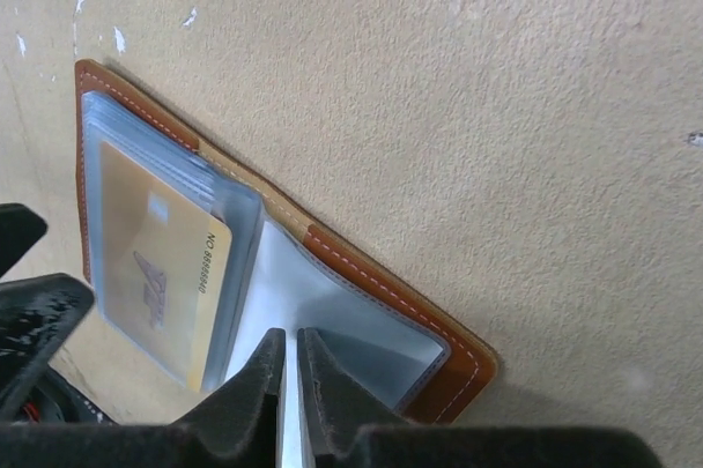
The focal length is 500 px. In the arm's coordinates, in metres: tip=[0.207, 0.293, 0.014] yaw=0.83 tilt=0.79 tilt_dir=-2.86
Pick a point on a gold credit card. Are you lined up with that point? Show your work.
Gold credit card: pixel (167, 242)
Going straight down, the gripper lands at: (308, 325)
Offset right in the picture: about -0.043 m
Offset up in the picture: about 0.022 m
Picture right, in the arm's axes = (cos(yaw), sin(yaw)) = (cos(0.83), sin(0.83)) = (0.675, 0.738)
Picture up, in the arm's axes = (-sin(yaw), cos(yaw)) = (-0.738, 0.675)
Move = offset right * picture right + offset up * picture up = -0.043 * (0.675, 0.738) + 0.022 * (-0.738, 0.675) = (-0.045, -0.017) m
Goal = tip + move = (0.207, 0.293) + (-0.045, -0.017) = (0.162, 0.276) m
Length of the move = sqrt((-0.045)^2 + (-0.017)^2) = 0.048 m
Lined up (within 0.02 m)? 0.048 >= 0.02, so no
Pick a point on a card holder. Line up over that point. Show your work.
Card holder: pixel (442, 357)
Going straight down, the gripper lands at: (308, 325)
Offset right in the picture: about 0.045 m
Offset up in the picture: about 0.013 m, after correcting for the viewing angle (in raw pixels, the point is below the landing spot)
Picture right, in the arm's axes = (cos(yaw), sin(yaw)) = (cos(0.83), sin(0.83)) = (0.675, 0.738)
Picture up, in the arm's axes = (-sin(yaw), cos(yaw)) = (-0.738, 0.675)
Move = offset right * picture right + offset up * picture up = 0.045 * (0.675, 0.738) + 0.013 * (-0.738, 0.675) = (0.021, 0.042) m
Goal = tip + move = (0.207, 0.293) + (0.021, 0.042) = (0.228, 0.335) m
Length of the move = sqrt(0.021^2 + 0.042^2) = 0.047 m
Lined up before moving (within 0.02 m)? 0.047 >= 0.02, so no
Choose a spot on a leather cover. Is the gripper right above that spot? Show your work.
Leather cover: pixel (456, 384)
Going straight down, the gripper lands at: (308, 325)
Offset right in the picture: about 0.049 m
Offset up in the picture: about 0.007 m, after correcting for the viewing angle (in raw pixels, the point is below the landing spot)
Picture right, in the arm's axes = (cos(yaw), sin(yaw)) = (cos(0.83), sin(0.83)) = (0.675, 0.738)
Picture up, in the arm's axes = (-sin(yaw), cos(yaw)) = (-0.738, 0.675)
Move = offset right * picture right + offset up * picture up = 0.049 * (0.675, 0.738) + 0.007 * (-0.738, 0.675) = (0.028, 0.041) m
Goal = tip + move = (0.207, 0.293) + (0.028, 0.041) = (0.235, 0.334) m
Length of the move = sqrt(0.028^2 + 0.041^2) = 0.050 m
Lined up (within 0.02 m)? 0.050 >= 0.02, so no
